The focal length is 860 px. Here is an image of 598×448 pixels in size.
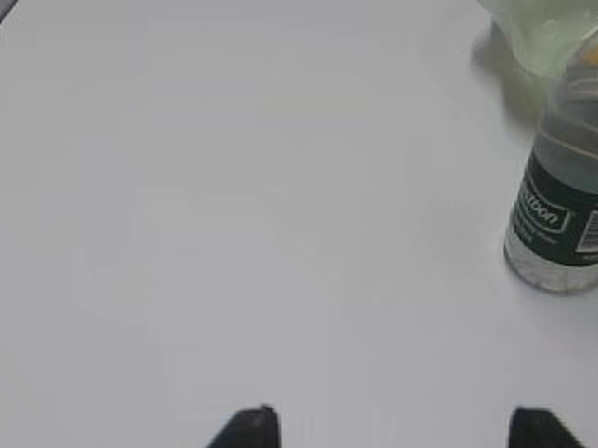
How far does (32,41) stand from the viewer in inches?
23.10

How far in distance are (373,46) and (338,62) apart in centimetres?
3.2

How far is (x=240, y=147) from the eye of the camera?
0.523 metres

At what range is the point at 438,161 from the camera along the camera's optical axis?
0.521 meters

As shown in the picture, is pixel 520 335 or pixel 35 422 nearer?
pixel 35 422

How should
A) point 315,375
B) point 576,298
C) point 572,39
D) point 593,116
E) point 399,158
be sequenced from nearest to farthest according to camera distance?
point 593,116
point 315,375
point 576,298
point 399,158
point 572,39

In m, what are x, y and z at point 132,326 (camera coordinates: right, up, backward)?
(-0.081, -0.050, -0.431)

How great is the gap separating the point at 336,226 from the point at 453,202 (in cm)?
7.3

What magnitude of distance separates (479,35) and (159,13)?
0.744 feet

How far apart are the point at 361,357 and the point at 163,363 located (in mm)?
95

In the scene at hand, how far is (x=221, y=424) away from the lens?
39.5cm

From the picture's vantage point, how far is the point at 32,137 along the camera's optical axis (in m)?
0.522

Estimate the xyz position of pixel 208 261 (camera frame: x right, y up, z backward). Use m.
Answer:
(-0.047, -0.020, -0.461)

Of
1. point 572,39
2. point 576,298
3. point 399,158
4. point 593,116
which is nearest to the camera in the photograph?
point 593,116

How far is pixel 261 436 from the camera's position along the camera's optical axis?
0.349ft

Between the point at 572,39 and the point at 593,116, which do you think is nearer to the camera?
the point at 593,116

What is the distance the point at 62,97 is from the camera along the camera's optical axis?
21.61 inches

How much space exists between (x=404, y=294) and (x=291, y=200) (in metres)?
0.091

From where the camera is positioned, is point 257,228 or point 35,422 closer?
point 35,422

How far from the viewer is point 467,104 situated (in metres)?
0.560

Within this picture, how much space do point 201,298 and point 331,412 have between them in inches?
3.63

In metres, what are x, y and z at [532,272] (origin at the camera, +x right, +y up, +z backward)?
(0.123, -0.025, -0.445)

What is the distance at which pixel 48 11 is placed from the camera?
2.003 feet
